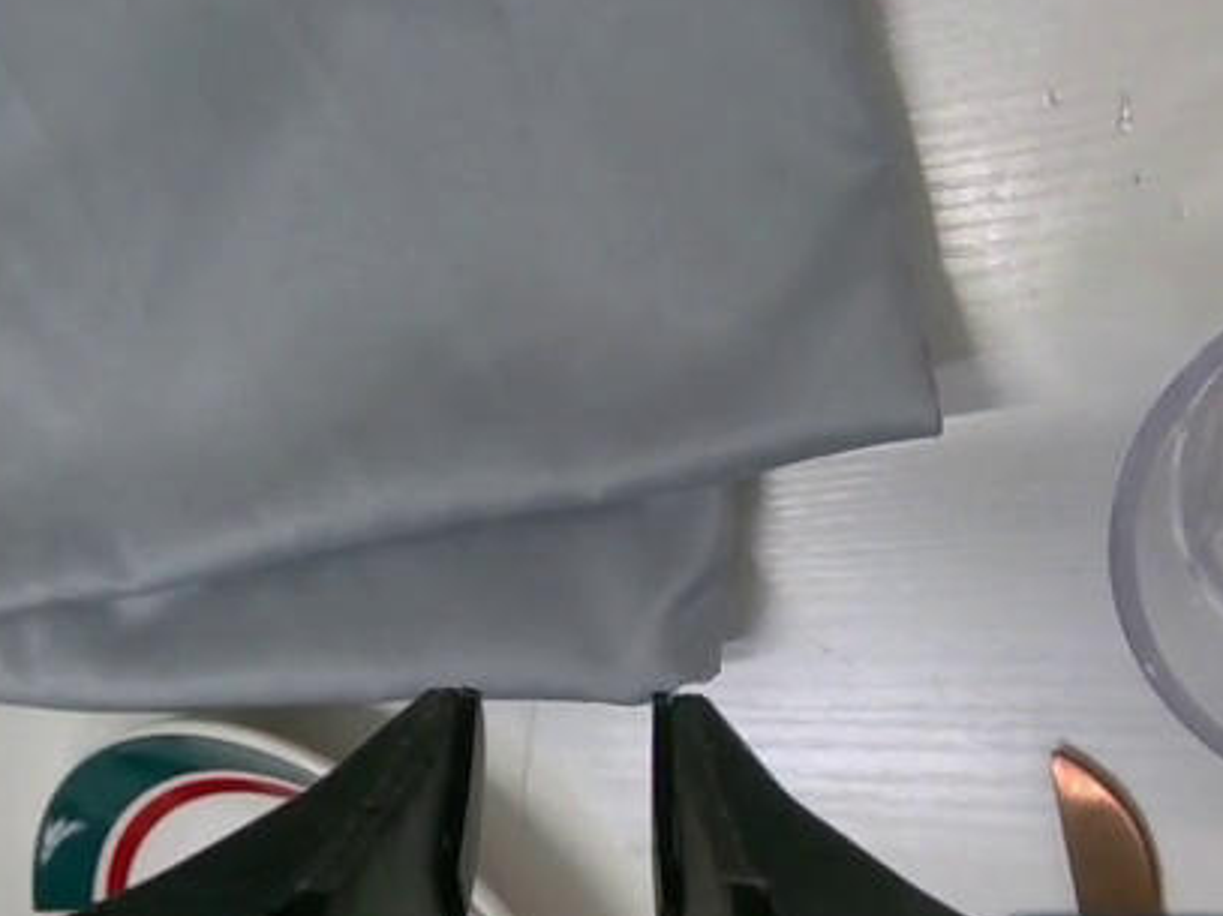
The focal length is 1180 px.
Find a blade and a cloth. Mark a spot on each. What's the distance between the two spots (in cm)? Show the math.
Blade: at (1107, 839), depth ≈ 21.9 cm
Cloth: at (193, 277), depth ≈ 26.8 cm
Gap across the image ≈ 22.1 cm
Depth gap = 26.8 − 21.9 = 4.9 cm
Distance = √(gap across the image² + depth gap²) = √(22.1² + 4.9²) = 22.6 cm
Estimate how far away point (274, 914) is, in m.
0.08
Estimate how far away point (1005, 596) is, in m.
0.21
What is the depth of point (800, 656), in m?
0.24
